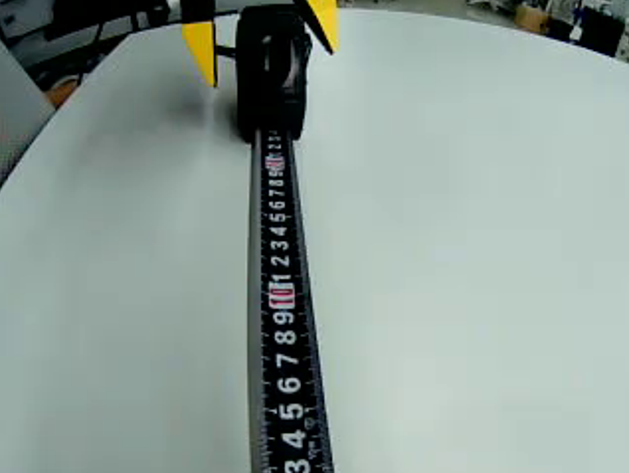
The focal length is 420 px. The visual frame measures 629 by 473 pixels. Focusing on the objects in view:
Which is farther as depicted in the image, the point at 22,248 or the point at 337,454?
the point at 22,248

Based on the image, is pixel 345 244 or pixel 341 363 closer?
pixel 341 363

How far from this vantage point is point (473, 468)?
0.126 m

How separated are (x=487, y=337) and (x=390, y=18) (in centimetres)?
53.5

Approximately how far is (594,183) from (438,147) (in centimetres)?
12.6

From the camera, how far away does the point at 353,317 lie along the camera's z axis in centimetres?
17.5

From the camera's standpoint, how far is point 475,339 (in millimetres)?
167

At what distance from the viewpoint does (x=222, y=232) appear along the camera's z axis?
8.39 inches

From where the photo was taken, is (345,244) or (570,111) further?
(570,111)

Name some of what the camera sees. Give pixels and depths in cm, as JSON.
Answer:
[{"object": "case", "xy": [271, 72], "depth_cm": 24.8}]

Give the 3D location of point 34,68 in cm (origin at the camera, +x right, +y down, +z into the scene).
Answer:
(-80.3, -55.1, 97.1)

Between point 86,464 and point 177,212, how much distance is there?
140 mm

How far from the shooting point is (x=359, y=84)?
355 millimetres

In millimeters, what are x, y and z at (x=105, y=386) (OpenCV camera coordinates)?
(-87, 58, 150)

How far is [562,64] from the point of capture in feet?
1.643

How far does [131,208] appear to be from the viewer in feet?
0.760

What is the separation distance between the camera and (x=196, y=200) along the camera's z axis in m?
0.233

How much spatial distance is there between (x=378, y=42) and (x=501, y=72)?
0.466 ft
